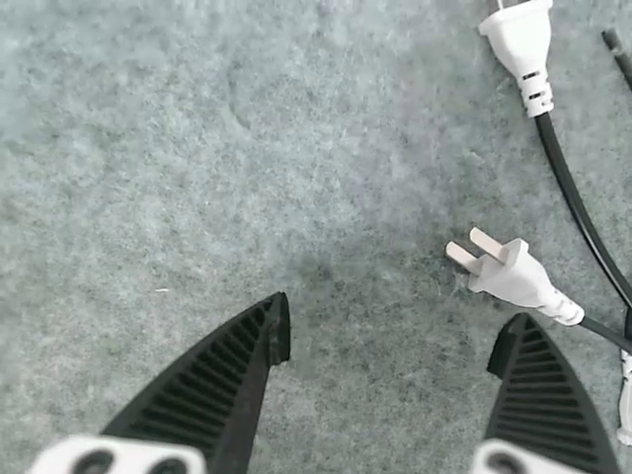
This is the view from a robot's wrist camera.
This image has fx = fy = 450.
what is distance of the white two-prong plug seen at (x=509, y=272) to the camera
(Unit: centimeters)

approx. 15.3 cm

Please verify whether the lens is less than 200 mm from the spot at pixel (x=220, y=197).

yes

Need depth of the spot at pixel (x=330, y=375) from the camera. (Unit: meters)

approx. 0.164 m

